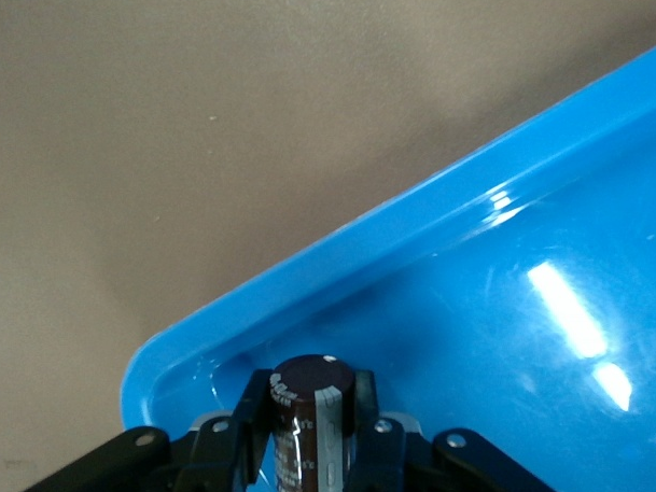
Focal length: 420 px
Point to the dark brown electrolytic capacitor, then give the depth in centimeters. (308,418), 13.0 cm
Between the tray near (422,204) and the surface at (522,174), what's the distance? roughly 2.9 cm
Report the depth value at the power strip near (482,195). I can't find the power strip in this picture.
